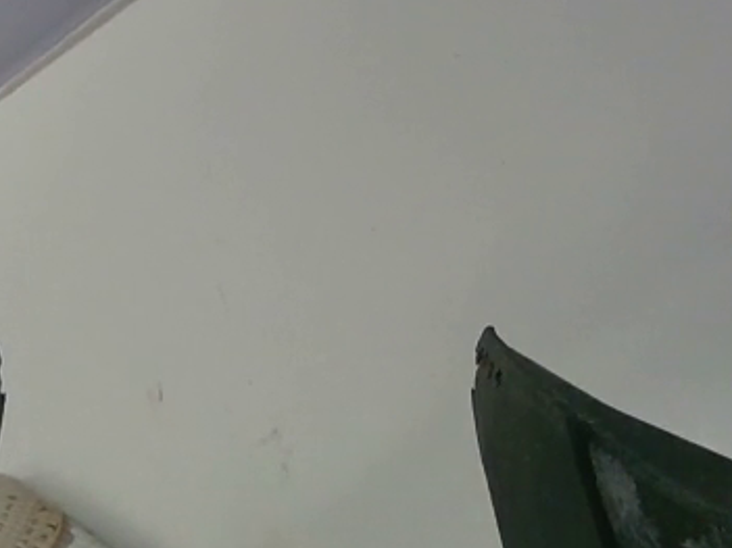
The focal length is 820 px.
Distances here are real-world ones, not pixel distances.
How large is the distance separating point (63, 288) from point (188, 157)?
0.383ft

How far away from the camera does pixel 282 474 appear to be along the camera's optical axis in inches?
15.93

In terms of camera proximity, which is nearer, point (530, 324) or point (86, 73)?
point (530, 324)

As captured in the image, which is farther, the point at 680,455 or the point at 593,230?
the point at 593,230

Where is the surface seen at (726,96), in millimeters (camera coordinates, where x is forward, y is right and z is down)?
(416, 173, -86)

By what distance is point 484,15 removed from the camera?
1.604ft

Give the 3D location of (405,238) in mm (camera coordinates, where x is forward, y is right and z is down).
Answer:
(440, 20, -19)

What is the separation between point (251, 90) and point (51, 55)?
0.670ft

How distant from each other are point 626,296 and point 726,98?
0.372 ft

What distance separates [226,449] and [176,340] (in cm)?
7.5

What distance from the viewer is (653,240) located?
39.6 centimetres

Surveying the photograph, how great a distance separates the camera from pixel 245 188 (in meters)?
0.492

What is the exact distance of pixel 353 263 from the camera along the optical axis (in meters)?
0.444

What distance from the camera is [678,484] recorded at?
0.089m

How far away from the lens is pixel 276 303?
0.449 meters

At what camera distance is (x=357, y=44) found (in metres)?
0.513

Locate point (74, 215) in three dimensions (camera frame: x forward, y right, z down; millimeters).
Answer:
(532, -196, -39)

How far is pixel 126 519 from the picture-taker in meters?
0.421

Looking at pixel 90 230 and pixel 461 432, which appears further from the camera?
pixel 90 230

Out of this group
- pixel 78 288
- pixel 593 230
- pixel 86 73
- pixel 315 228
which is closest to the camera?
pixel 593 230

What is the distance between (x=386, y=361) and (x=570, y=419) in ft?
0.998

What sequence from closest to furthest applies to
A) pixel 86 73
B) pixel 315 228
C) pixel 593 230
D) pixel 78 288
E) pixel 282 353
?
pixel 593 230 < pixel 282 353 < pixel 315 228 < pixel 78 288 < pixel 86 73

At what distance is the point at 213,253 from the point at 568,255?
0.656ft
